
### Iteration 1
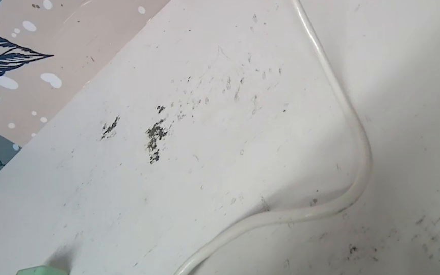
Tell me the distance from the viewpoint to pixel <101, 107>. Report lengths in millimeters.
458 millimeters.
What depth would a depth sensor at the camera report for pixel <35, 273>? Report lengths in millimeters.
317 millimeters.
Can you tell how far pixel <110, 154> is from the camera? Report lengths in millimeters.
387 millimeters.
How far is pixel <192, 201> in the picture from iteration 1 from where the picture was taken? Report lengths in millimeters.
273 millimeters.

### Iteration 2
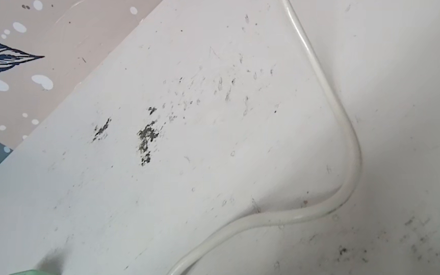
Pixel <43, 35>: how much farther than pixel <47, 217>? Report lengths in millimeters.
131 millimeters.
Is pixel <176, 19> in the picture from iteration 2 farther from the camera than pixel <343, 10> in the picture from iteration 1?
Yep.

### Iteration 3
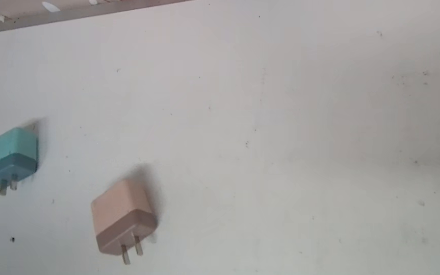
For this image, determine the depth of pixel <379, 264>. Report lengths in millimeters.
228 millimeters.
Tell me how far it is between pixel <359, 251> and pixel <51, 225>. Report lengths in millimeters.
291 millimeters.

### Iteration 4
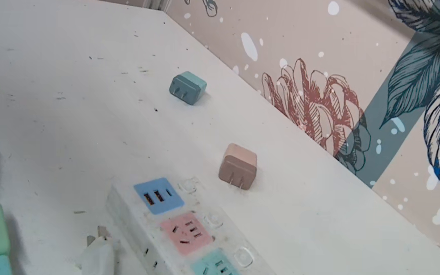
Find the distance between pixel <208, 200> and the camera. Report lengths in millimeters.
338 millimeters.
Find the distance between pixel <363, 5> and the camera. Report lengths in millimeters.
570 millimeters.
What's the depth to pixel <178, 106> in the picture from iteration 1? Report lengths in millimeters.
348 millimeters.
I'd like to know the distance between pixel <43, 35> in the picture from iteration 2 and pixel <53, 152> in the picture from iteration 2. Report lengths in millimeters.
166 millimeters.

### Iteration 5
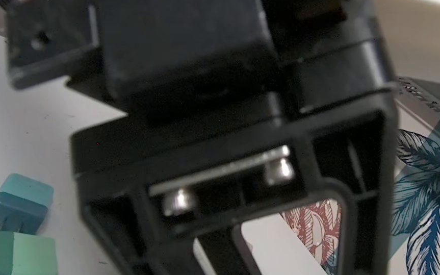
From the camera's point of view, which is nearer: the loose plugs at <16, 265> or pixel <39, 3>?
Pixel <39, 3>.
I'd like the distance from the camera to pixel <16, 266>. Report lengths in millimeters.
295 millimeters.
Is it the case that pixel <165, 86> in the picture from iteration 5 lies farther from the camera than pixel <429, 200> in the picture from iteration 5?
Nope.
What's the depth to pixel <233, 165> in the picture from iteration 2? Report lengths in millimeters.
255 millimeters.
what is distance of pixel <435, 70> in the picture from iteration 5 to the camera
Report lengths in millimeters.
93 millimeters.
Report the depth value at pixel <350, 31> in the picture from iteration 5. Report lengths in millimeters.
52 millimeters.
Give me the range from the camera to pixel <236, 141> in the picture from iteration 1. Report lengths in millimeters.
271 millimeters.
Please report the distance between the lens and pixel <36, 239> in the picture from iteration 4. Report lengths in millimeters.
287 millimeters.
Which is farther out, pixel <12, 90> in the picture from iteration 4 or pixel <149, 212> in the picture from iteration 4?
Pixel <12, 90> in the picture from iteration 4.
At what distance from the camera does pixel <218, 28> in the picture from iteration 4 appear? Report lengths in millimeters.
779 millimeters.
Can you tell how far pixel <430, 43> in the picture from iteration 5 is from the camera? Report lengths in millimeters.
81 millimeters.
